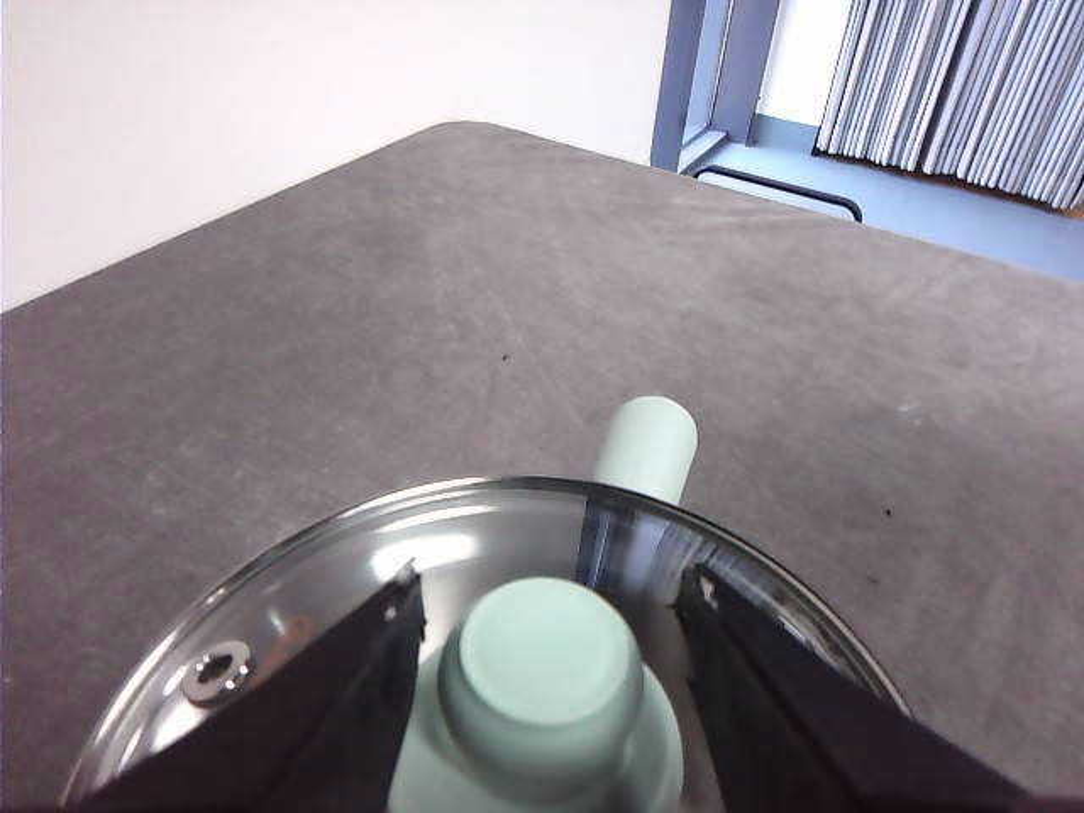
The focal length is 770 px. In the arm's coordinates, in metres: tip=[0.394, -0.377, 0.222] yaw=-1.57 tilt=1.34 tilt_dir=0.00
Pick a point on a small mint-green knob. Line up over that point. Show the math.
Small mint-green knob: pixel (546, 669)
Going straight down, the gripper lands at: (560, 592)
Error right in the picture ≈ -0.002 m
Error up in the picture ≈ -0.014 m
Picture right, in the arm's axes = (cos(yaw), sin(yaw)) = (cos(-1.57), sin(-1.57)) = (0.001, -1.000)
Picture up, in the arm's axes = (-sin(yaw), cos(yaw)) = (1.000, 0.001)
Move = error right × picture right + error up × picture up = -0.002 × (0.001, -1.000) + (-0.014) × (1.000, 0.001) = (-0.014, 0.002) m
Goal = tip + move = (0.394, -0.377) + (-0.014, 0.002) = (0.380, -0.375) m
Length of the move = √((-0.014)² + 0.002²) = 0.014 m
Lined up before the move (within 0.02 m)? 0.014 < 0.02, so yes
